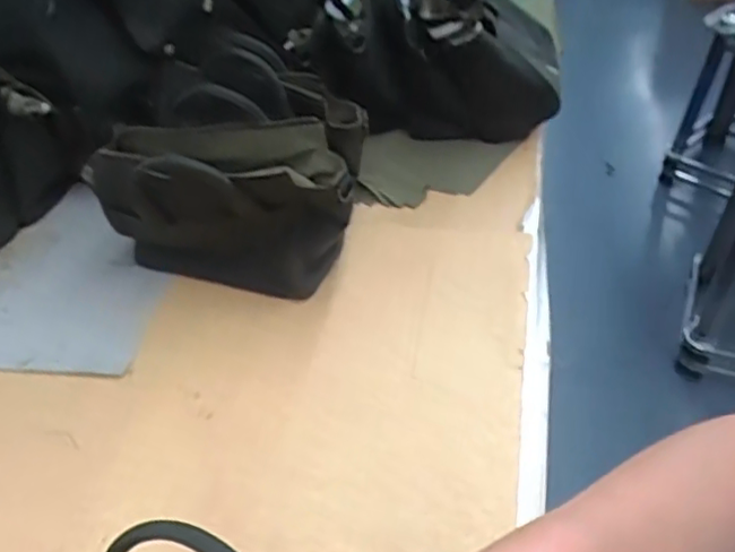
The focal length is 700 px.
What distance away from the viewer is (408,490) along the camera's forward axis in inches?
24.43

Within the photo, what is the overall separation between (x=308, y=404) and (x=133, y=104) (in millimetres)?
485

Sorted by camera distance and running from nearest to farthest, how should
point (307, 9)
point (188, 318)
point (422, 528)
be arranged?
point (422, 528)
point (188, 318)
point (307, 9)

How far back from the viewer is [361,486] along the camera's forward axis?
622 mm

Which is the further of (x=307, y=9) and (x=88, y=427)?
(x=307, y=9)

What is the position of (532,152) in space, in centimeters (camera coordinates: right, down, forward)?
(24.1, -18.2, 102.7)

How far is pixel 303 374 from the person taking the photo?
70.8 centimetres

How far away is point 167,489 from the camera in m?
0.634

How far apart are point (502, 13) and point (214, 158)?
557 millimetres

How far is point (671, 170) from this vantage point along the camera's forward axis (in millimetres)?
2268

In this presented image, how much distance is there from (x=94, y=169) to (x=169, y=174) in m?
0.118

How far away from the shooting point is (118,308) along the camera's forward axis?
31.12 inches

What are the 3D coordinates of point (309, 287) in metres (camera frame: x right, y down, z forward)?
(-0.067, 0.014, 0.806)

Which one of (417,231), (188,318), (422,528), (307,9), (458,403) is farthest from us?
(307,9)

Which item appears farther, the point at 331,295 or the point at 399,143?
the point at 399,143

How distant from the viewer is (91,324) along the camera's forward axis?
2.549 feet

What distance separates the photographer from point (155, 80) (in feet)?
2.861

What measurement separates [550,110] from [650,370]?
0.788 m

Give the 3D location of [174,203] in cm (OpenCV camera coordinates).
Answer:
(-19.7, -7.5, 71.6)

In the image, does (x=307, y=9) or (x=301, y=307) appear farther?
(x=307, y=9)

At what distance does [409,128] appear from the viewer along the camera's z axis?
1.045 meters

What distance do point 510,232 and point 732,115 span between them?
1701mm

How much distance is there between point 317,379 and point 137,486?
0.192m
